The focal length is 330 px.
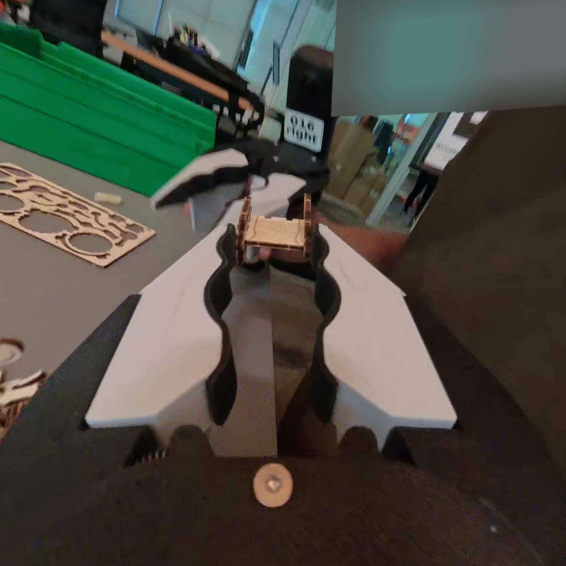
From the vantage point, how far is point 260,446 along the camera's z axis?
207 mm

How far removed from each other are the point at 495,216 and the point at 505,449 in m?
0.211

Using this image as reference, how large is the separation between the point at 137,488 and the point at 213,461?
1.1 centimetres

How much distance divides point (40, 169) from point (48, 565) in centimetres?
41.6

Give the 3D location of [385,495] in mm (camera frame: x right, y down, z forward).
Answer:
(15, 31, 52)

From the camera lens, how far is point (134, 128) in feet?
1.172

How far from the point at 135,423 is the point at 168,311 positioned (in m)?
0.030

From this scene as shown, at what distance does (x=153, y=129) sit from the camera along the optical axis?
1.175 feet

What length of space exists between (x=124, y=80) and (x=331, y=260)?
567mm

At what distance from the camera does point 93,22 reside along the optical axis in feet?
7.985

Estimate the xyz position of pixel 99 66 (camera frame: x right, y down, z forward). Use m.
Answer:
(-0.285, -0.338, 0.484)

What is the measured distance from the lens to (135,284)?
0.270 m

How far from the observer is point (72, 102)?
339mm

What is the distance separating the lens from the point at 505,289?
7.98 inches

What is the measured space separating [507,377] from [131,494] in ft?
0.655

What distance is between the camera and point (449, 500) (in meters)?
0.052

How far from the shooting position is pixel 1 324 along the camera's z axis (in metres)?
0.193

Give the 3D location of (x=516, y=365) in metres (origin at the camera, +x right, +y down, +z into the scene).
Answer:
(0.125, 0.043, 0.185)
